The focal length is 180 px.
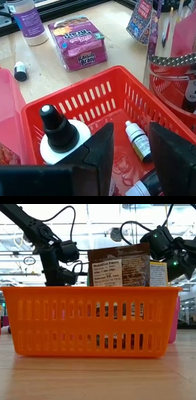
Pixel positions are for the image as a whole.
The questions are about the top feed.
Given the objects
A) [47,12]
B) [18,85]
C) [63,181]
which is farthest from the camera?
[47,12]

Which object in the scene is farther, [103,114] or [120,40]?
[120,40]

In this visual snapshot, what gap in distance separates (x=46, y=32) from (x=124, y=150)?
0.326 meters

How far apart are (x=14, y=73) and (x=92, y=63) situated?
0.144 meters

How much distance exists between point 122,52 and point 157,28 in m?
0.188

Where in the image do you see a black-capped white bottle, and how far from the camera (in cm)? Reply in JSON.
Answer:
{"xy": [59, 133], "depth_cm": 8.3}

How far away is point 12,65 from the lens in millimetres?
350

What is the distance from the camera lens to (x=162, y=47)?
5.01 inches

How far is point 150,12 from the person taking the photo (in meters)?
0.254

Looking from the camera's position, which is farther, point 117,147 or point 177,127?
point 117,147

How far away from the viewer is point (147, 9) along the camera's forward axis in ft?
0.839

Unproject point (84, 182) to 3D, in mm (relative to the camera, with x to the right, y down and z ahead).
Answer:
(-3, 21, 43)

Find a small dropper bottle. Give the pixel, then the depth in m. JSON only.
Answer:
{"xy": [137, 140], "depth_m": 0.165}

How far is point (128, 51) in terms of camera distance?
31.1cm

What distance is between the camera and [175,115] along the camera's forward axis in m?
0.131

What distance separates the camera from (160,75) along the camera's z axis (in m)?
0.137

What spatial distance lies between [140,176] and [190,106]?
0.079 metres

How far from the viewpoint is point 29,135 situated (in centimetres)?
15.0

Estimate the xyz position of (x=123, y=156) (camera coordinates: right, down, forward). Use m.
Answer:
(0.026, 0.059, 0.175)
